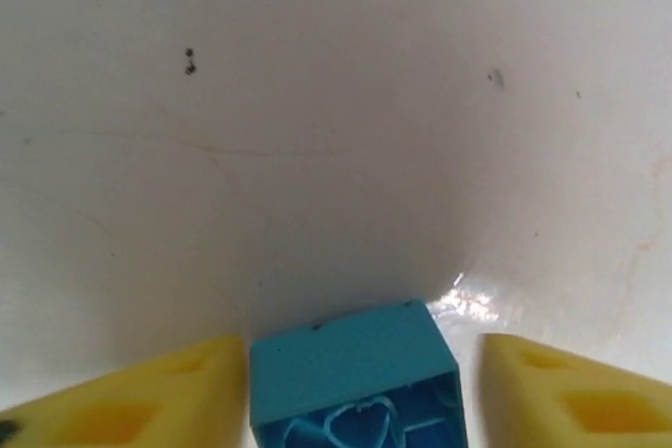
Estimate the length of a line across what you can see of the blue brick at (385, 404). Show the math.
Actual size ~ 3.4 cm
Edge pixels: (250, 422), (461, 394)
Size in pixels = sqrt((461 - 250)**2 + (422 - 394)**2) = 213 px
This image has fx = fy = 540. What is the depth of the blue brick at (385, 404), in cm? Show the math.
Depth = focal length * actual size / size in pixels = 540 * 3.4 / 213 = 8.6 cm
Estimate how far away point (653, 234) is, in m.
0.108
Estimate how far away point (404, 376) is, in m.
0.081
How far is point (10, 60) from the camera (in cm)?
7.7
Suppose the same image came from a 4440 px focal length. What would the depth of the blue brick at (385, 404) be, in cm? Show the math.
Depth = focal length * actual size / size in pixels = 4440 * 3.4 / 213 = 70.9 cm
